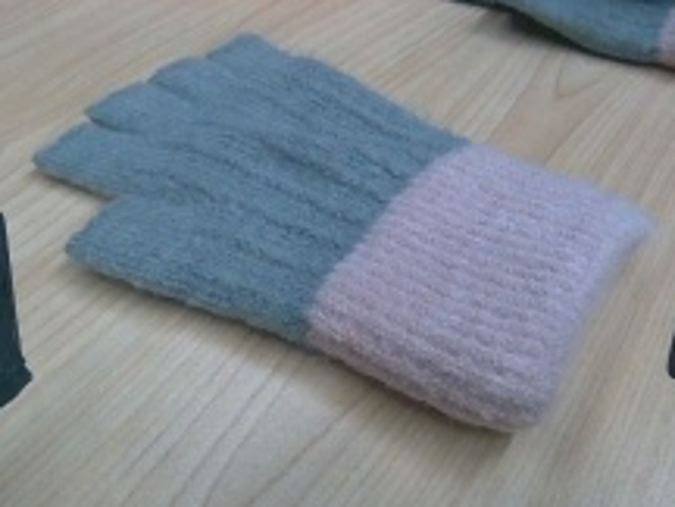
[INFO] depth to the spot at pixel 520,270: 15.3cm.
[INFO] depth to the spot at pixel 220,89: 21.7cm.
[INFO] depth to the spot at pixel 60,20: 27.3cm.
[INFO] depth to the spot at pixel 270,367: 15.3cm.
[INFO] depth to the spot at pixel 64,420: 14.0cm.
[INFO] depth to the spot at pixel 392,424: 14.5cm.
